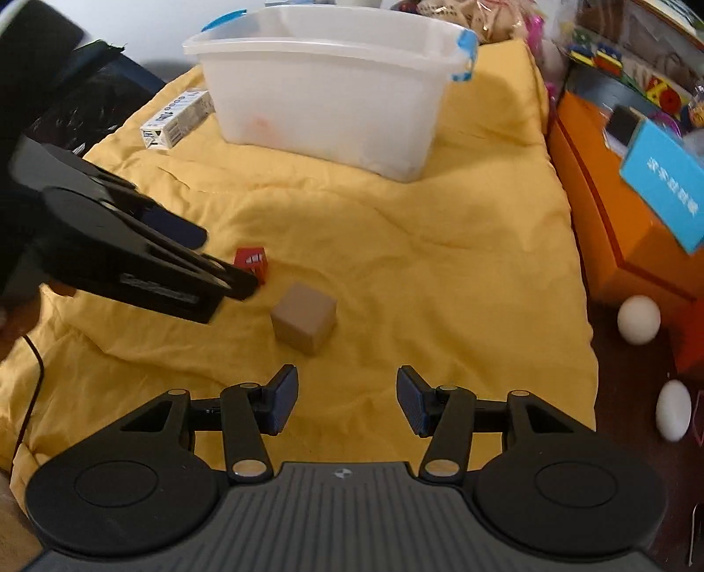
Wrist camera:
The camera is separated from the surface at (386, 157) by 29 centimetres.
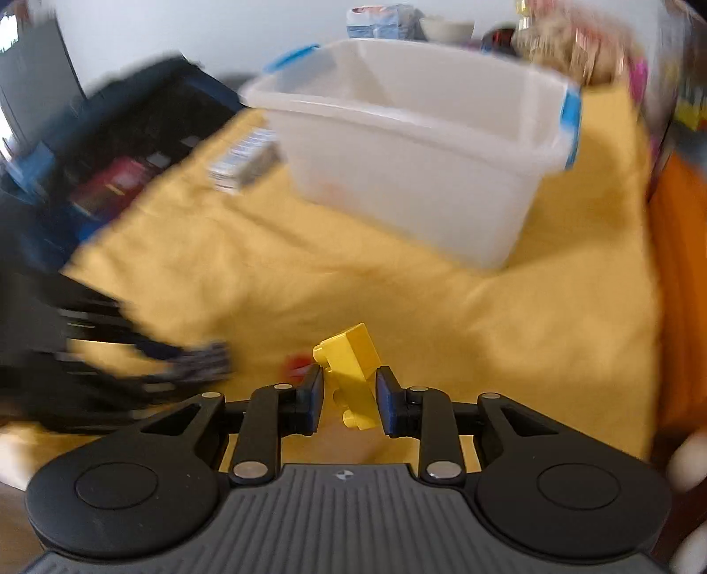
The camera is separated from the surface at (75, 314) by 17 centimetres.
